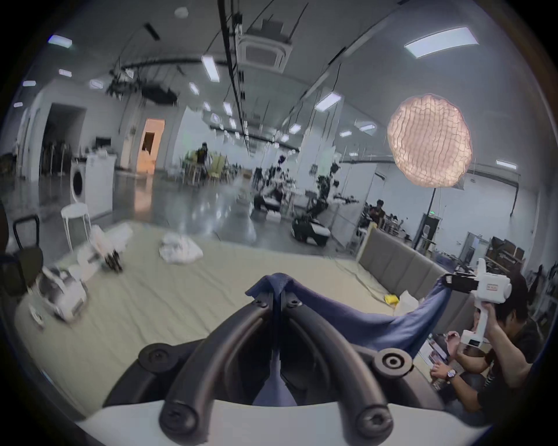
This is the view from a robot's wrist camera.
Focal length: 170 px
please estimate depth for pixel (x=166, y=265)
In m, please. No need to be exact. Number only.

0.77

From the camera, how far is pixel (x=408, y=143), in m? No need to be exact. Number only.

1.05

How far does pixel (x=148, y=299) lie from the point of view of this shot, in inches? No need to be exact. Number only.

20

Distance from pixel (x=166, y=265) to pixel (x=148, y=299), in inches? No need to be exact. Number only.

11

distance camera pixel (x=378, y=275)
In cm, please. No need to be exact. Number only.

115

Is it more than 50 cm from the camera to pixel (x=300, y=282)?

Yes.

